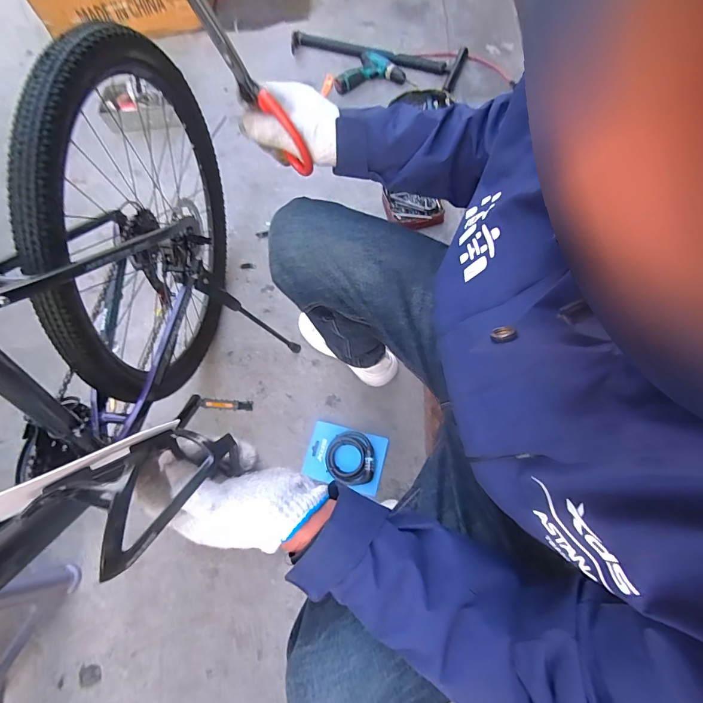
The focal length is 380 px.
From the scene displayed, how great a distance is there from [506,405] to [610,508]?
7.9cm

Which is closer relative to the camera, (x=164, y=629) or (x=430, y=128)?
(x=430, y=128)

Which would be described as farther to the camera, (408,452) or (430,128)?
(408,452)

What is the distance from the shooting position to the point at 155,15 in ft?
4.537

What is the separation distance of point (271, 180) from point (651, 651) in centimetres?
128.2

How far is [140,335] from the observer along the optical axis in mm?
1079

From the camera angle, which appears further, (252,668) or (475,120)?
(252,668)

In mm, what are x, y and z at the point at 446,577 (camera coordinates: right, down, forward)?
(75, 179, 304)

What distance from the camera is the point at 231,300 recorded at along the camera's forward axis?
33.03 inches

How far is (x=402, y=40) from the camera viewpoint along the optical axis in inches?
50.69

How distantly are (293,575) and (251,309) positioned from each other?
0.828 metres

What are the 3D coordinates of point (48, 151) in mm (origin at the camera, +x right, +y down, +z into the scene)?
(-352, -232, 446)

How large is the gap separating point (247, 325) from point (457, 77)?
3.314ft

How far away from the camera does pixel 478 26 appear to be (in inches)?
50.27

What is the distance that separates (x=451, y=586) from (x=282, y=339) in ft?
2.457

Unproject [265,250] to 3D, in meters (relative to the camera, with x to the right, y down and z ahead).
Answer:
(-0.251, -0.295, 1.118)

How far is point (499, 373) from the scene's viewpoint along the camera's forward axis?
0.854 ft

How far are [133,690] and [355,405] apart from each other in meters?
0.700

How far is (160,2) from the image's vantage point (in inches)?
54.57

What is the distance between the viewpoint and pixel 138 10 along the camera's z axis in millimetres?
1397

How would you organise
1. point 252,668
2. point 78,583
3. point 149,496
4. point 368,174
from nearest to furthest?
point 149,496, point 368,174, point 252,668, point 78,583

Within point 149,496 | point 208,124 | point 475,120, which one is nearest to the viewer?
point 149,496

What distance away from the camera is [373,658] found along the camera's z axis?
0.322 meters
